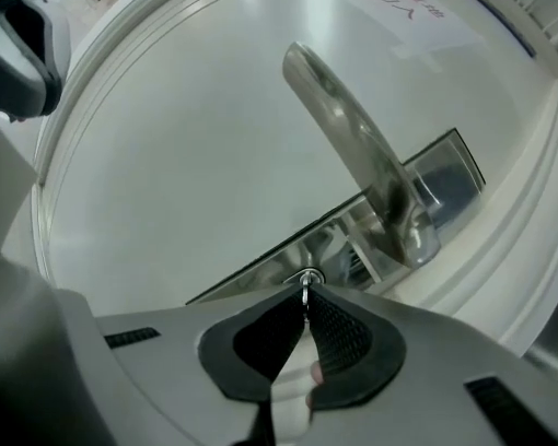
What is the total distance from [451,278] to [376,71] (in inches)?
8.14

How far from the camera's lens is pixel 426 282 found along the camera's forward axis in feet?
0.32

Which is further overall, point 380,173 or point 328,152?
point 328,152

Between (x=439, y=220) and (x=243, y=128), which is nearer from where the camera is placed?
(x=439, y=220)

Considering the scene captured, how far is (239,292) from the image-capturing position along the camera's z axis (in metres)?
0.15

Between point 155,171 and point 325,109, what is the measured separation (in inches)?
7.74

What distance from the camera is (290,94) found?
12.9 cm

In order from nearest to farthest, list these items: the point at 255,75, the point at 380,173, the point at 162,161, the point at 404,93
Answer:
1. the point at 380,173
2. the point at 404,93
3. the point at 255,75
4. the point at 162,161

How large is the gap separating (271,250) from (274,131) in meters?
0.11

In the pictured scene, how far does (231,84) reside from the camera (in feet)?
0.47

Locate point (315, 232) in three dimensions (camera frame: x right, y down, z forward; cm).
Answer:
(2.9, 0.8, 12.7)

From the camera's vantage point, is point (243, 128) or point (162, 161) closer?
point (243, 128)

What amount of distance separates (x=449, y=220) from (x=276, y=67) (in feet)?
0.76

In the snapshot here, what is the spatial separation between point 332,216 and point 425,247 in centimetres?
7.2

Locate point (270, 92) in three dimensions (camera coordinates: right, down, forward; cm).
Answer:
(-1.3, -12.7, 13.3)

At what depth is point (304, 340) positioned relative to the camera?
13.8 cm

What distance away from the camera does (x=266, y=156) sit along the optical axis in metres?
0.14

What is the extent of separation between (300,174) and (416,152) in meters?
0.11

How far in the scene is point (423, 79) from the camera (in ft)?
0.30

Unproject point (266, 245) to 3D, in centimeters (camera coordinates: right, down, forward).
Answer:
(-1.1, 2.0, 14.4)

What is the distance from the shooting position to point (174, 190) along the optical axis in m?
0.16

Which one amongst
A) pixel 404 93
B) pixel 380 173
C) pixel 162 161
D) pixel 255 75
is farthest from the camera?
pixel 162 161

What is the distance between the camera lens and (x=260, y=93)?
0.445ft
